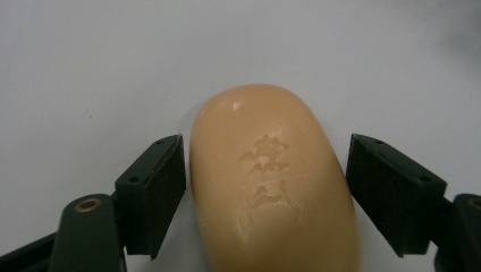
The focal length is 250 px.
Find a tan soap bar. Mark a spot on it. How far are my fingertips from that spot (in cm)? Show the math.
Where the fingertips would meet: at (261, 152), depth ≈ 11.4 cm
Tan soap bar: at (278, 221), depth ≈ 8.2 cm
Ahead = object depth − fingertip depth = 8.2 − 11.4 = -3.2 cm
Right of the fingertips ≈ 0.3 cm
Down from the fingertips ≈ 2.1 cm
Distance = √(ahead² + right² + down²) = √((-3.2)² + 0.3² + 2.1²) = 3.8 cm
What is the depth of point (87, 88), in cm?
13.2
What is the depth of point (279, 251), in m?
0.080
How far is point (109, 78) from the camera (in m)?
0.134
